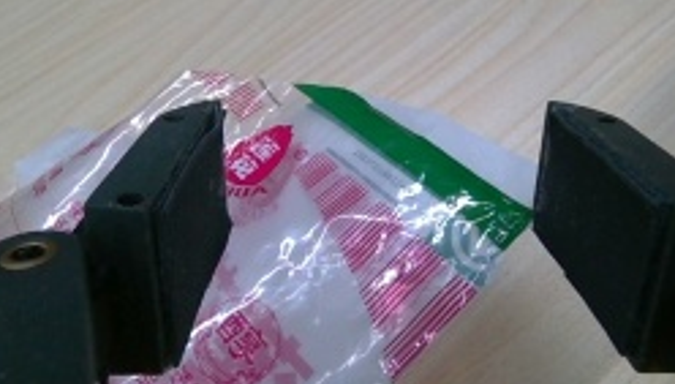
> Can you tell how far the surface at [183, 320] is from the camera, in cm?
Its depth is about 8.5 cm.
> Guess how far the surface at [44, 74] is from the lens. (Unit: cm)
27.0 cm or so.
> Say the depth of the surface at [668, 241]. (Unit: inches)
Estimated at 3.0 in.
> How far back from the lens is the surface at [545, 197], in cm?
It's roughly 10.6 cm from the lens.
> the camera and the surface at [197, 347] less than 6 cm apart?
No.
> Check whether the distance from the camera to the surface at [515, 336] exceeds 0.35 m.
No.
